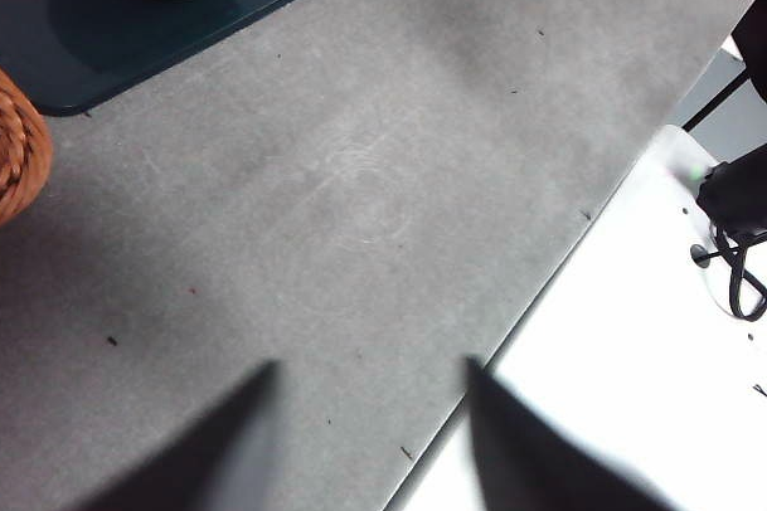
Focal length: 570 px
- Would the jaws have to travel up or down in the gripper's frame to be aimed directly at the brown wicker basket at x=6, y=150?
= up
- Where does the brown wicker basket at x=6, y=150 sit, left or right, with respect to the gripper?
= left
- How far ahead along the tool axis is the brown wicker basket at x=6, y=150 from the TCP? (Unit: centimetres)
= 12.0
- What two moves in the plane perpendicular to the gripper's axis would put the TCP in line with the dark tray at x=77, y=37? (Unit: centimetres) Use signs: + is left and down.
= 16.2, -6.3
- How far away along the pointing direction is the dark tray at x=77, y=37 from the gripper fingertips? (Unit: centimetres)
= 22.6
